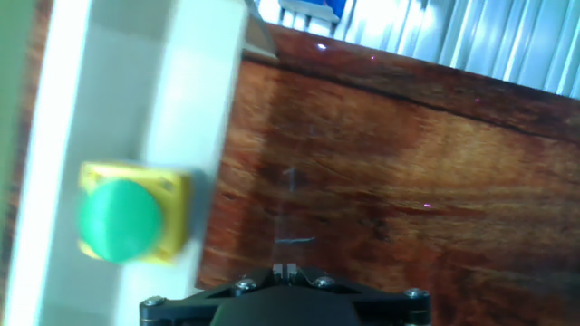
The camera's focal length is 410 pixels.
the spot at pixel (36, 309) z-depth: 387 mm.
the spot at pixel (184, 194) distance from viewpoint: 317 mm.
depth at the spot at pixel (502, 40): 601 mm.
